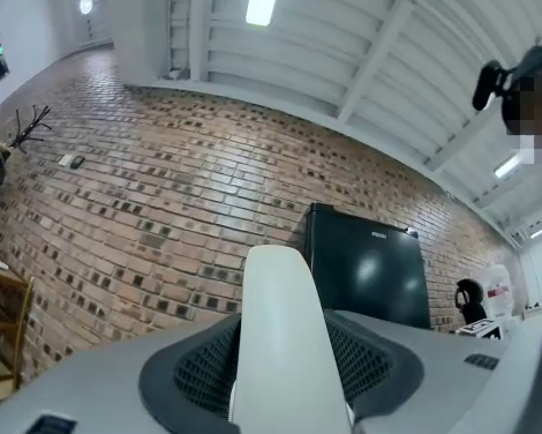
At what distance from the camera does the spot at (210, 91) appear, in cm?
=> 140.6
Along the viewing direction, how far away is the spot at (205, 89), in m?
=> 1.417
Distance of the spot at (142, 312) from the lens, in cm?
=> 54.9
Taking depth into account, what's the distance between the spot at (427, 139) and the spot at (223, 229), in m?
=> 2.570
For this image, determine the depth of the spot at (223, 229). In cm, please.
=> 80.5
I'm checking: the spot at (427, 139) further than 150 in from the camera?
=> no
